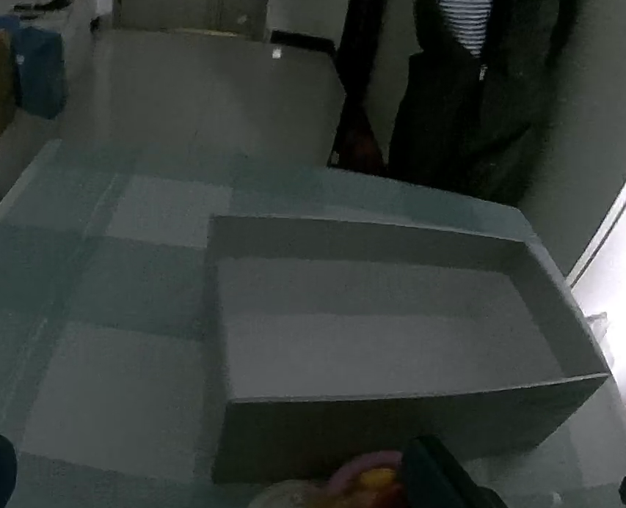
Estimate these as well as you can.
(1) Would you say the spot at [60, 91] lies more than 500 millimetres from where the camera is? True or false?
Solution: true
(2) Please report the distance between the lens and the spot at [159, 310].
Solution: Close to 218 millimetres.
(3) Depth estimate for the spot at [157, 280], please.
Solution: I'd estimate 235 millimetres.
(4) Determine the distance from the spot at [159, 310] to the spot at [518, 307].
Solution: Roughly 200 millimetres.
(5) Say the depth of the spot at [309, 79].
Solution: 1904 millimetres, roughly.
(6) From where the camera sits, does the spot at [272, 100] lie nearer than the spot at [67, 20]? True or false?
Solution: false
